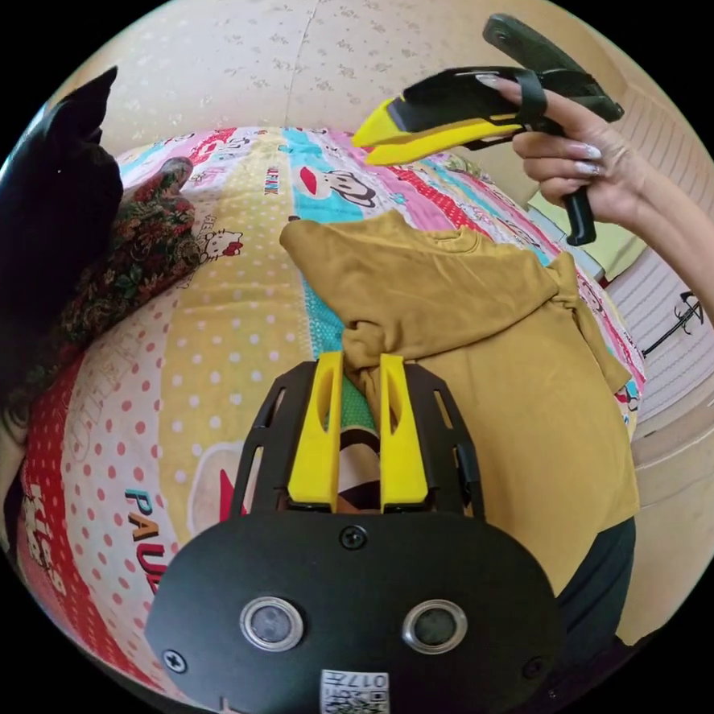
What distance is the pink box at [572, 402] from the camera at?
I can't answer that: there isn't a pink box in the photo.

